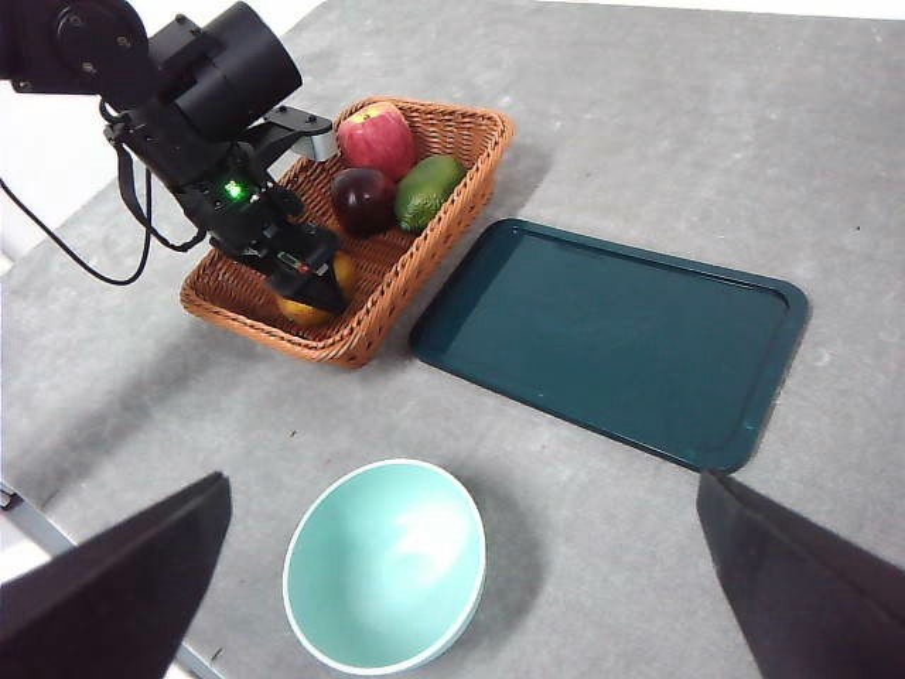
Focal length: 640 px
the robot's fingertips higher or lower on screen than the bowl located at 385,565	higher
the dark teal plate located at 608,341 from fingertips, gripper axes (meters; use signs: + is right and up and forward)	[0.11, -0.10, 0.33]
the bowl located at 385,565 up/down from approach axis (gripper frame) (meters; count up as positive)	-0.21
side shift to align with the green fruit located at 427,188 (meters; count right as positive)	-0.03
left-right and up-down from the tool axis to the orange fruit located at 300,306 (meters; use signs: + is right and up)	[-0.13, -0.09]
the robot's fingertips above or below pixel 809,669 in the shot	above
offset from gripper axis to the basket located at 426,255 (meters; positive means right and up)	[-0.03, -0.05]
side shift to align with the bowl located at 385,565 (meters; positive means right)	-0.05
